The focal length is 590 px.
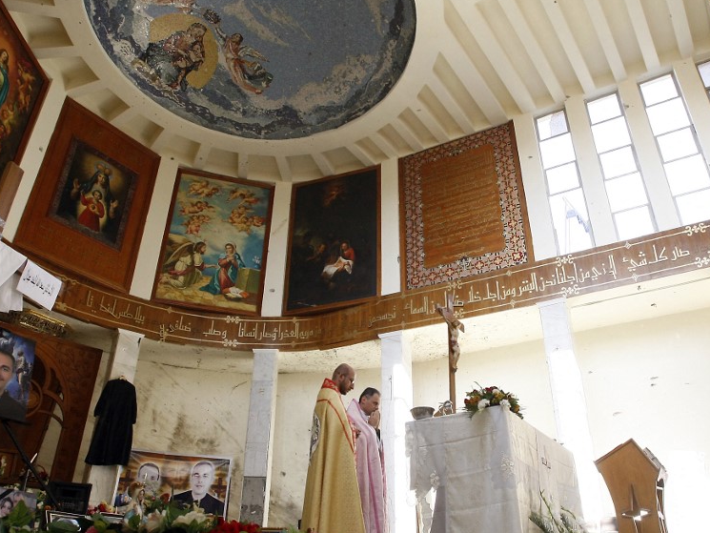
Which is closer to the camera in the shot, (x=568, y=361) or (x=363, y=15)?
(x=568, y=361)

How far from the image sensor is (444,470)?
180 inches

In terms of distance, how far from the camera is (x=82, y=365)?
30.8ft

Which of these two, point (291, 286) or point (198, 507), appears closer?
point (198, 507)

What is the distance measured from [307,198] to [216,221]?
1.81 meters

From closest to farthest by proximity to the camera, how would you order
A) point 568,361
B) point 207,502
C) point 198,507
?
point 198,507 < point 568,361 < point 207,502

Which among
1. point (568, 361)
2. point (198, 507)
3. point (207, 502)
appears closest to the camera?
point (198, 507)

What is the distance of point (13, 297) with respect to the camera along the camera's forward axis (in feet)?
22.7

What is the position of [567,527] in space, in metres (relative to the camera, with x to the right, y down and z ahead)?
(1.68, 2.06, 4.58)

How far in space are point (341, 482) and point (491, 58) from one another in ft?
25.4

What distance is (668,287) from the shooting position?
8.20 m

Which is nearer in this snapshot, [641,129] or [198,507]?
[198,507]

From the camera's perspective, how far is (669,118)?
9.26 meters

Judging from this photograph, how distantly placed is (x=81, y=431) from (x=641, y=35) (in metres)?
10.5

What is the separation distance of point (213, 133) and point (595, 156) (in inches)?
263

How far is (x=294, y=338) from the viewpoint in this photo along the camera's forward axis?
10309 mm

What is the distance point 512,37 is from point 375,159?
3.32 m

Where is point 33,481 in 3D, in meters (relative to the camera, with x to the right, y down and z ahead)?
(-4.19, 2.81, 7.75)

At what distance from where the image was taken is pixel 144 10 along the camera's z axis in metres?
9.99

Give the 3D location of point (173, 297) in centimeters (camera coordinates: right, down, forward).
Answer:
(-312, 55, 1031)

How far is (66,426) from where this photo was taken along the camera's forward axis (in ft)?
29.0

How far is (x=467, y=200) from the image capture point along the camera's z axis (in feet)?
33.4

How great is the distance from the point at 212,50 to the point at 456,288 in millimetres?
6064
